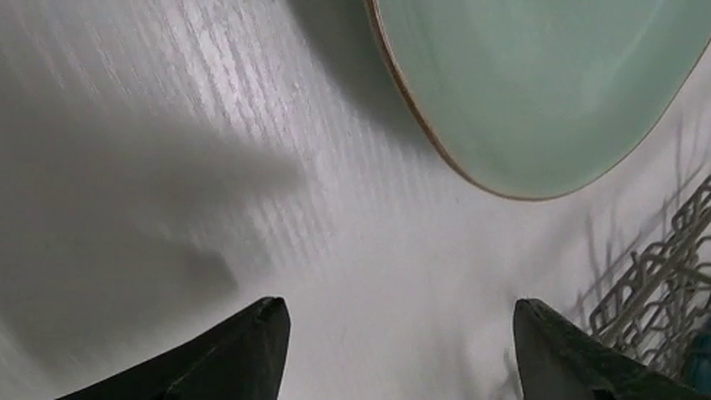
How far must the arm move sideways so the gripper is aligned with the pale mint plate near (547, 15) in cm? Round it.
right: 5
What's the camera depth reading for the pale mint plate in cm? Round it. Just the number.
19
